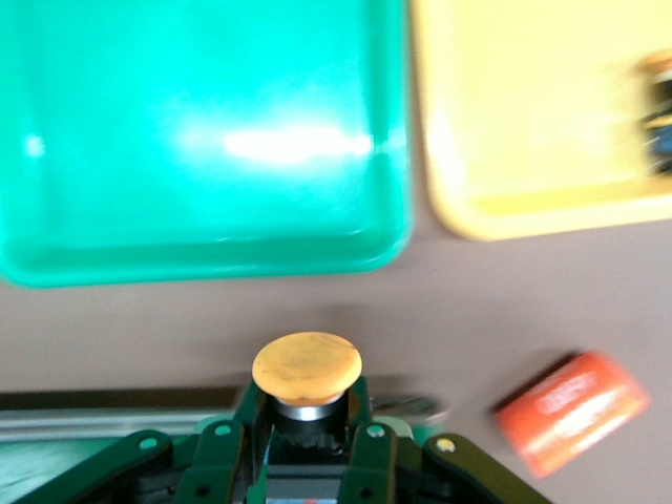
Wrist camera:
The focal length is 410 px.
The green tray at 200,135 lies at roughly 255 millimetres from the camera.
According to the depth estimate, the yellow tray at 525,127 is 264 millimetres from the camera.
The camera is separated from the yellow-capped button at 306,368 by 140 millimetres.
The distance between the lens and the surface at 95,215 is 258 millimetres.
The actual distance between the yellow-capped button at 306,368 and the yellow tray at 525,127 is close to 218 millimetres.
